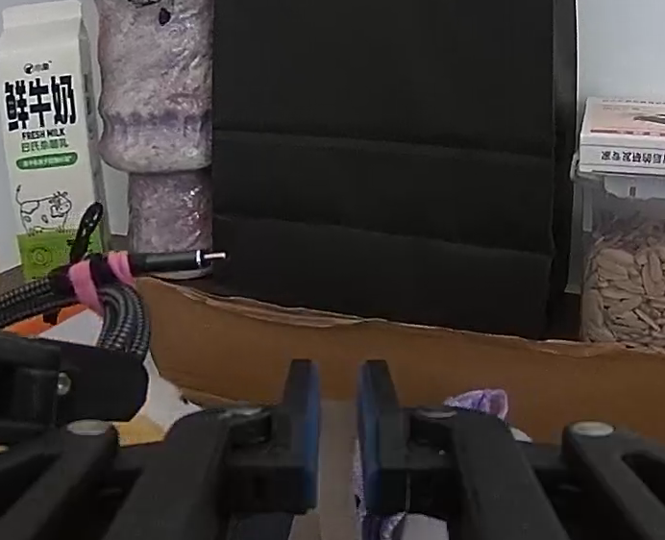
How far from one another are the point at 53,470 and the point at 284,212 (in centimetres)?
44.1

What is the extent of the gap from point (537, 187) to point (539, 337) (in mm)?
97

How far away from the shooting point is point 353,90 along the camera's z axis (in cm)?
46.3

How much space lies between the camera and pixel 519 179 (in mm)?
425

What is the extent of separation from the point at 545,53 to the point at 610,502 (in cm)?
36.5

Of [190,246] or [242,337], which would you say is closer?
[242,337]

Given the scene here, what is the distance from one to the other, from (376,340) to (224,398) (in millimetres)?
102

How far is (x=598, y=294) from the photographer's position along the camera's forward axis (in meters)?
0.419

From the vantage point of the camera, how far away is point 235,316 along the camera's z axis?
359 mm

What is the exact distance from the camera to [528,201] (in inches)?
16.79

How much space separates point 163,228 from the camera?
1.882 ft

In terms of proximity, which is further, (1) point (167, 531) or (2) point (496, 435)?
(2) point (496, 435)

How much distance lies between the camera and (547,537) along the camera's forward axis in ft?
0.213

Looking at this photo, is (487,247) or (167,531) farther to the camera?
(487,247)

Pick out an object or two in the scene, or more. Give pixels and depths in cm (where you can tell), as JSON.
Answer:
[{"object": "cable", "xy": [106, 313]}, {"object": "box", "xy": [432, 361], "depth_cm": 31.9}]

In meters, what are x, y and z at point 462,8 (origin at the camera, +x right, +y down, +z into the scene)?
(0.080, -0.159, 0.411)

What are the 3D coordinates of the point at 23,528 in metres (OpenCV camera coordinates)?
(-0.031, 0.026, 0.064)

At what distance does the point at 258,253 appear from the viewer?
0.531 m
